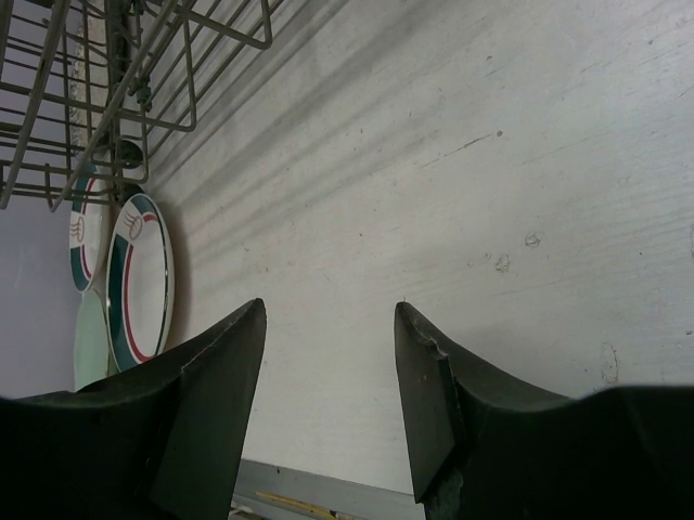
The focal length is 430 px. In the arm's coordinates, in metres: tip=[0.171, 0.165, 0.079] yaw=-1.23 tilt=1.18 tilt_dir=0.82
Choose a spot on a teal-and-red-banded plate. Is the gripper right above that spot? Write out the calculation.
Teal-and-red-banded plate: pixel (141, 259)
Going straight down, the gripper lands at: (444, 310)
Error right in the picture: about -0.407 m
Error up in the picture: about 0.047 m
Picture right, in the arm's axes = (cos(yaw), sin(yaw)) = (cos(-1.23), sin(-1.23)) = (0.334, -0.942)
Picture up, in the arm's axes = (-sin(yaw), cos(yaw)) = (0.942, 0.334)
Move = error right * picture right + error up * picture up = -0.407 * (0.334, -0.942) + 0.047 * (0.942, 0.334) = (-0.092, 0.399) m
Goal = tip + move = (0.171, 0.165) + (-0.092, 0.399) = (0.079, 0.564) m
Length of the move = sqrt((-0.092)^2 + 0.399^2) = 0.409 m
Lined up (within 0.02 m)? 0.409 >= 0.02, so no
